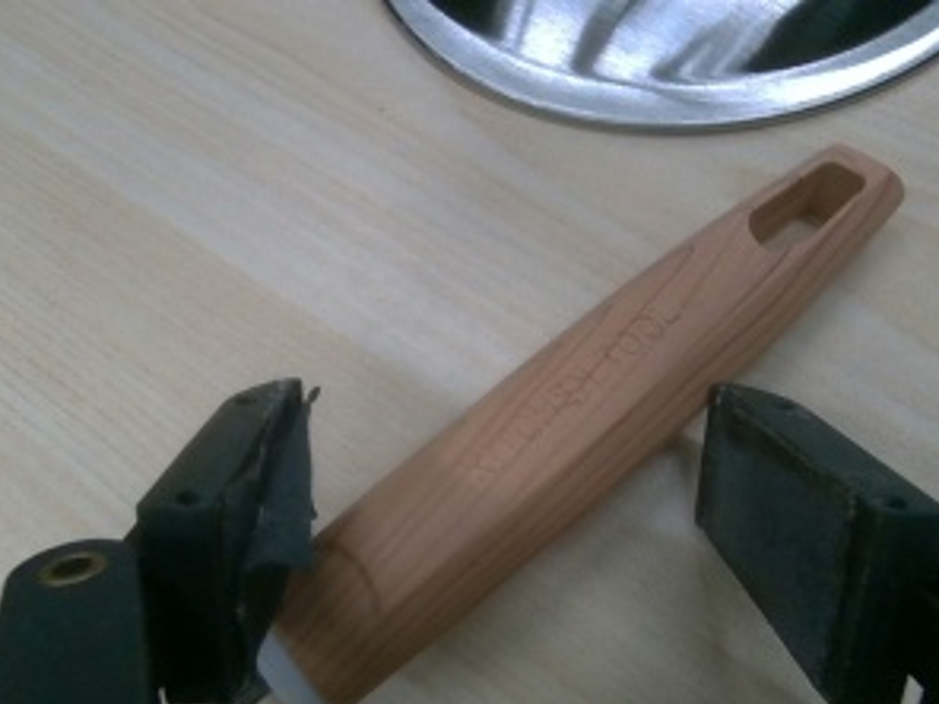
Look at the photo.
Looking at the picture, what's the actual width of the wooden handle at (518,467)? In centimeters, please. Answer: Close to 2.2 centimeters.
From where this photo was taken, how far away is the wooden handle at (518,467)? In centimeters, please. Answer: Maybe 9.6 centimeters.
